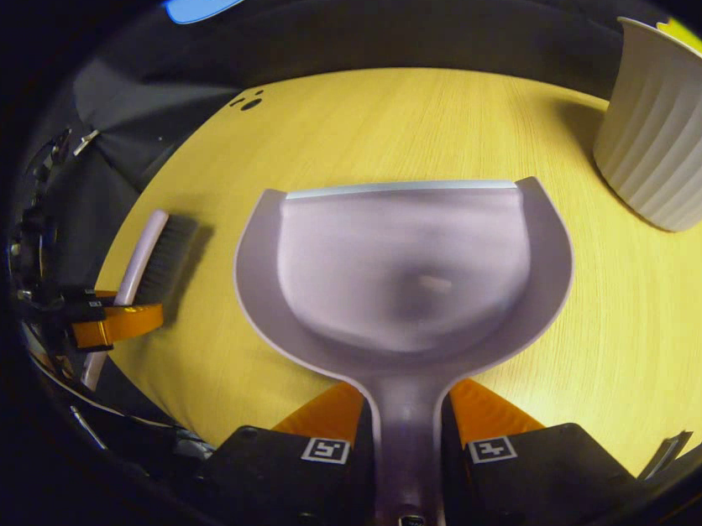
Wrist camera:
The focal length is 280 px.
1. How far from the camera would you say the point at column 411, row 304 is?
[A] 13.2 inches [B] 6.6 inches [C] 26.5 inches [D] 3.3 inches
[B]
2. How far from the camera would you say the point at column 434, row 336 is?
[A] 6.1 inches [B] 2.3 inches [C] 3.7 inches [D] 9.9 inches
[A]
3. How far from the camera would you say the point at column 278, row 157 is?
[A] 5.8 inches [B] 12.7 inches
[B]
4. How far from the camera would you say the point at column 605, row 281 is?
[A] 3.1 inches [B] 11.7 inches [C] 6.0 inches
[C]
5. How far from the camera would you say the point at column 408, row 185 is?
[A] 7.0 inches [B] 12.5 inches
[A]
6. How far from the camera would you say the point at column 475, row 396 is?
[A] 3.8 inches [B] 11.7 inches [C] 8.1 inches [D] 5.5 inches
[A]
